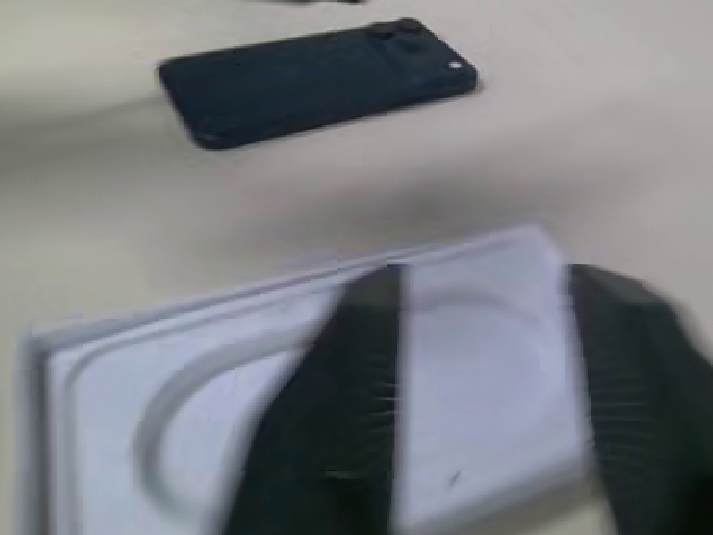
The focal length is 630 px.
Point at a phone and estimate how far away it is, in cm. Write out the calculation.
Position in the image: (242, 96)
Endpoints: (176, 107), (462, 57)
Apparent size = sqrt((462 - 176)^2 + (107 - 57)^2) = 290 px
Real size: about 15.2 cm
Depth = focal length * real size / apparent size = 630 * 15.2 / 290 = 33.0 cm
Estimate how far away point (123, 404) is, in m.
0.184
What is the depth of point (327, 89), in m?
0.317
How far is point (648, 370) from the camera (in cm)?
7.0
